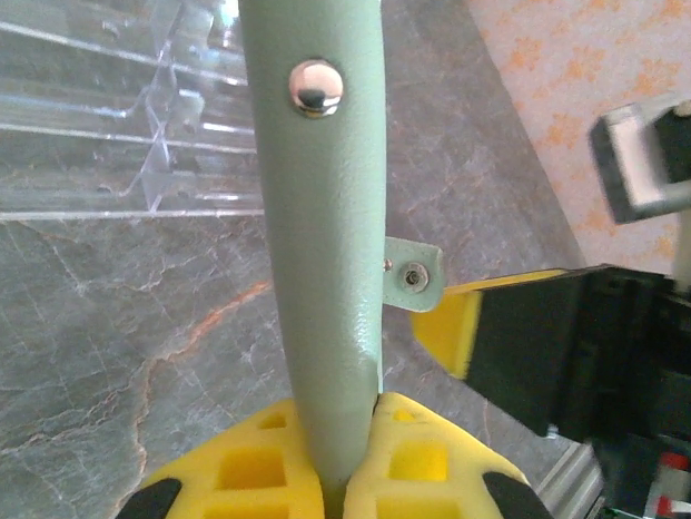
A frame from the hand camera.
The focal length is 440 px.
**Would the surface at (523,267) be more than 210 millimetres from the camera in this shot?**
Yep

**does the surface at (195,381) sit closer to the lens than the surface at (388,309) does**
Yep

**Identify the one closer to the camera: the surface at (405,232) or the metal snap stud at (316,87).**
The metal snap stud at (316,87)

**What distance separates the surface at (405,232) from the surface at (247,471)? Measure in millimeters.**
283 millimetres

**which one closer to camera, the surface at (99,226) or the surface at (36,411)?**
The surface at (36,411)

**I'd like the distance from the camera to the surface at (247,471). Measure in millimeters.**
70 millimetres

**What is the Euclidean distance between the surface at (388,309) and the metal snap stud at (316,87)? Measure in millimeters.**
251 millimetres

